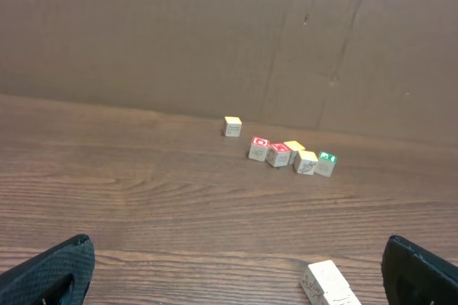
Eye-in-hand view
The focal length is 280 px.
Ignoring sideways offset, the cube at <305, 162> is ahead of the fingertips along the gripper's axis by 33.7 cm.
Looking down the gripper's axis, the fingertips are behind the block at <260, 143> by 36.2 cm.
Laterally, the cube at <305, 162> lies away from the gripper tips by 11.9 cm to the right.
